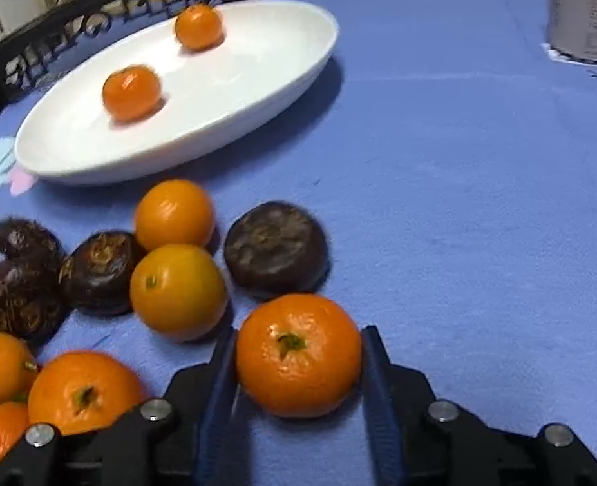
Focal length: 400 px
Measured from the camera, the orange mandarin seen at (297, 353) is 104 mm away.
From the lens, the drink can seen at (585, 4) is about 199 mm away.
Along the camera's viewing axis, point (22, 368) is 130 mm out.
The distance from the camera to point (27, 53) is 368 mm.
